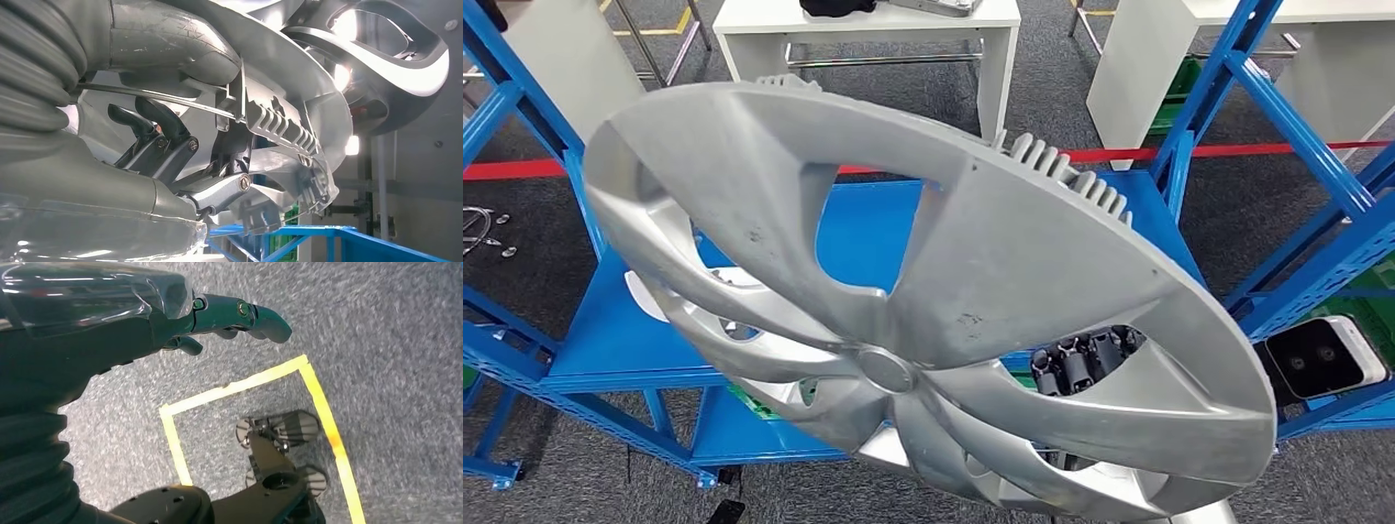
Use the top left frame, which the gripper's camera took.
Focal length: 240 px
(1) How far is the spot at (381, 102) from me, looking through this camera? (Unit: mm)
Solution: 247 mm
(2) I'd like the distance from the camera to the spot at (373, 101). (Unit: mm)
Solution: 255 mm
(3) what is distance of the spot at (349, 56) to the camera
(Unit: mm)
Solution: 228 mm
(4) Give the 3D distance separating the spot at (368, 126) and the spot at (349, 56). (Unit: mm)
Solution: 85 mm
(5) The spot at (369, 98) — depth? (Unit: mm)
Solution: 247 mm
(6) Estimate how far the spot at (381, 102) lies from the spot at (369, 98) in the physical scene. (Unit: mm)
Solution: 13 mm
